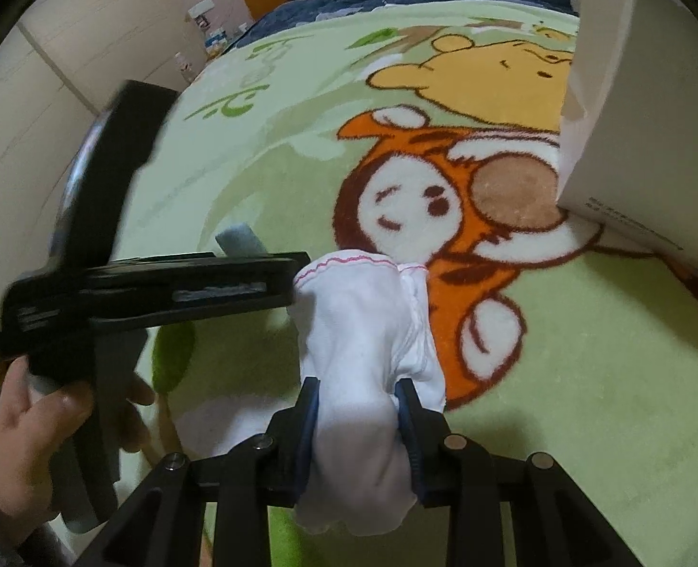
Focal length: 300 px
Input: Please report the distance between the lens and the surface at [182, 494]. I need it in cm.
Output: 5.0 centimetres
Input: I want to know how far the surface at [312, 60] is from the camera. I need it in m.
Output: 0.386 metres
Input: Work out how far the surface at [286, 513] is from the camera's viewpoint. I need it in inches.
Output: 4.8 inches
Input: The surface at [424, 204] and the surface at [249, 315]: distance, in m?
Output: 0.139 metres
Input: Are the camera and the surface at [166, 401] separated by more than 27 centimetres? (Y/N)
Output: N
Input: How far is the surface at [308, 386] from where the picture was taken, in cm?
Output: 10.1 centimetres
